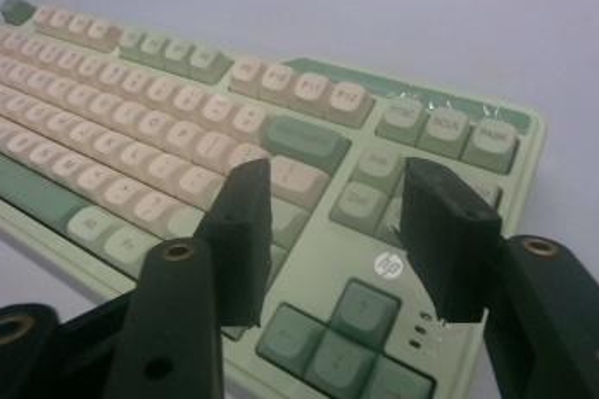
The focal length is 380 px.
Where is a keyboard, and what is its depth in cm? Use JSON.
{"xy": [107, 114], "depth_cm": 19.4}
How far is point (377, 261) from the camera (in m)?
0.14
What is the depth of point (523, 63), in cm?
22.2
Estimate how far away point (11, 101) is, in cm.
21.1
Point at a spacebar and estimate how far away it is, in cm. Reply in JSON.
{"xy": [50, 204], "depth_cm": 16.9}
